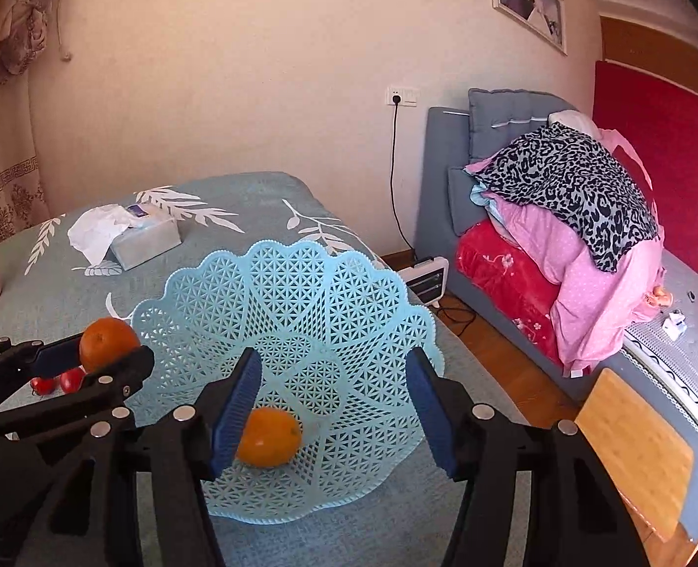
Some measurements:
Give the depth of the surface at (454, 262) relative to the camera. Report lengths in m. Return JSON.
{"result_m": 1.428}
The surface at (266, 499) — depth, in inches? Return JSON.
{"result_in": 4.6}
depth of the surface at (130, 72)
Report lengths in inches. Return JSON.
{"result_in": 25.3}
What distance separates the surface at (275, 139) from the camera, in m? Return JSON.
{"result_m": 1.055}
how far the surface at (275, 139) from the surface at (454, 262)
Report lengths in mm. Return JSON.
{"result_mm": 991}
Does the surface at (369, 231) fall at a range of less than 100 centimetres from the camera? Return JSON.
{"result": false}
